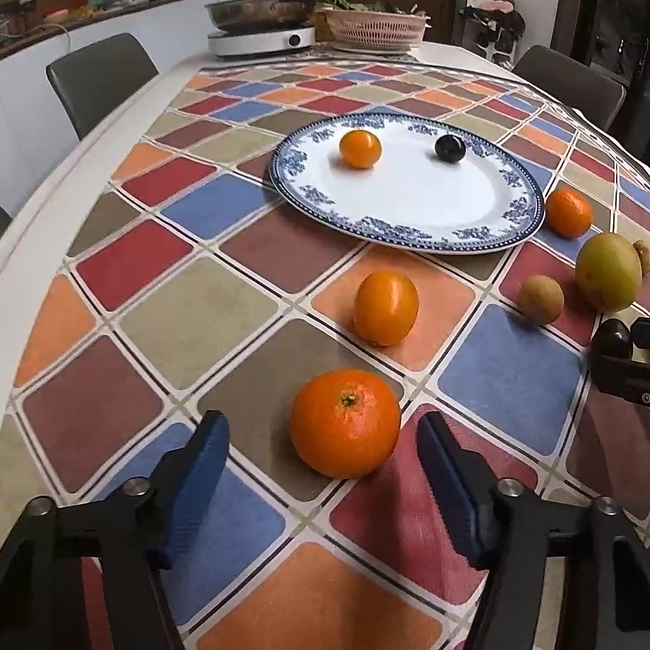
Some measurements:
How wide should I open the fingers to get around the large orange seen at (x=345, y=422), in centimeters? 3.9 cm.
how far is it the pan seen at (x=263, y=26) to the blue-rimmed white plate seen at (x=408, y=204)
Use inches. 25.9 in.
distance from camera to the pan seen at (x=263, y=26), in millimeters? 552 mm.
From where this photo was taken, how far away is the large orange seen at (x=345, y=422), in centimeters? 11.6 cm.
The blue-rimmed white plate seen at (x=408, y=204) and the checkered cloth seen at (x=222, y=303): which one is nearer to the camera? The checkered cloth.
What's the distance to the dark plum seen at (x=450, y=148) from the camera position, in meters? 0.266 m.
